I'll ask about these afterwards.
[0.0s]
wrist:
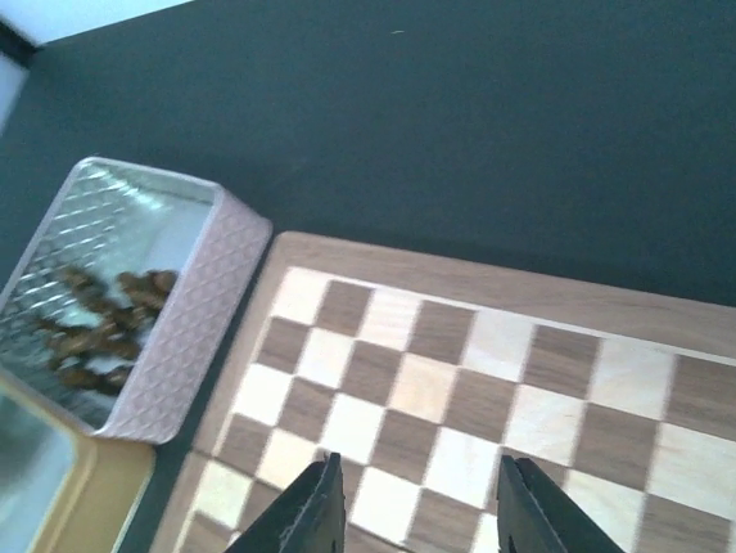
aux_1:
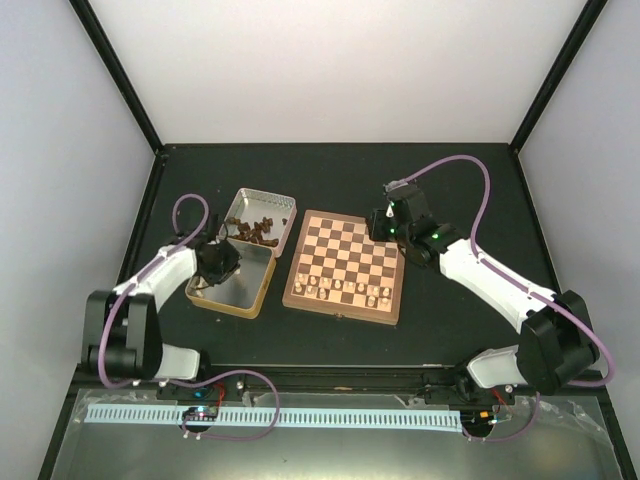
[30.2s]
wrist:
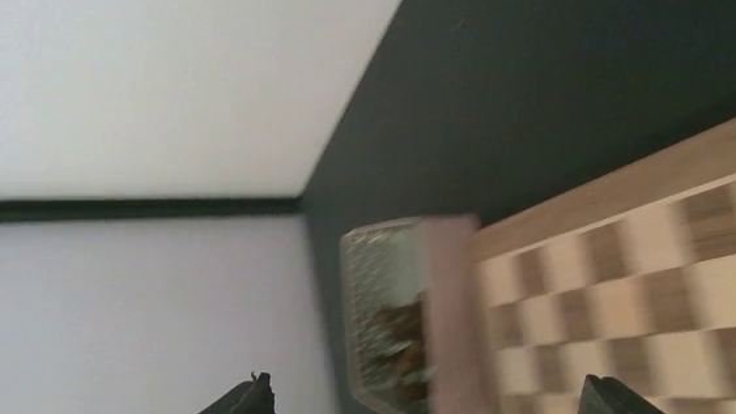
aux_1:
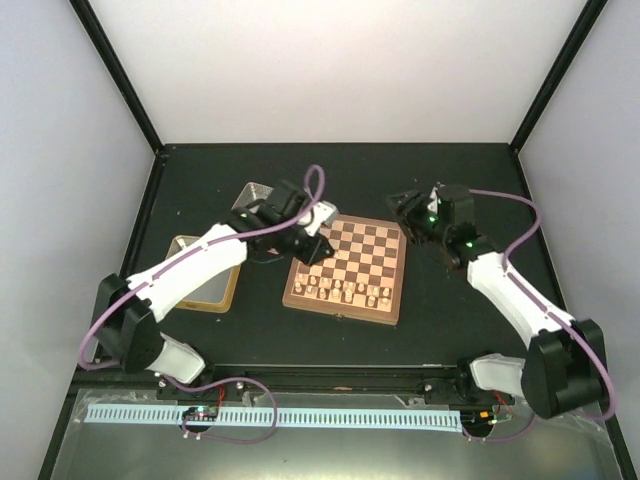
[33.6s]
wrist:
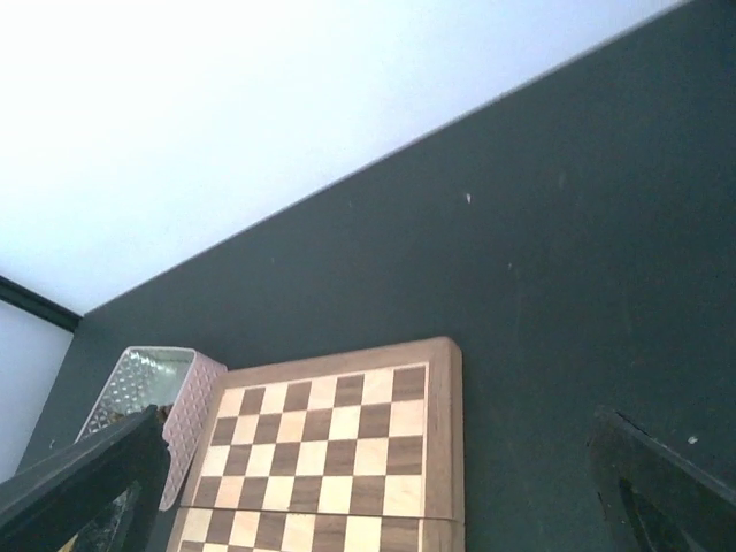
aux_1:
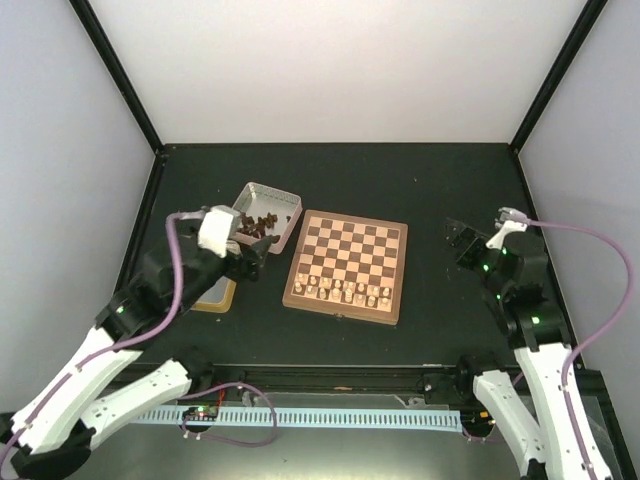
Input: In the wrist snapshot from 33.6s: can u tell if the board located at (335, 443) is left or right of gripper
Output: Left.
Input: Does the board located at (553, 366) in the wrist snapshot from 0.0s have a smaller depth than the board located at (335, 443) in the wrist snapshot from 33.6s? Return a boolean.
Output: True
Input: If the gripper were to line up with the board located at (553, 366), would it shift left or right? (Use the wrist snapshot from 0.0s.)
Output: Right.
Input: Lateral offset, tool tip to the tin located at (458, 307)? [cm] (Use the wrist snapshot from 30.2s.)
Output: Right 3 cm.
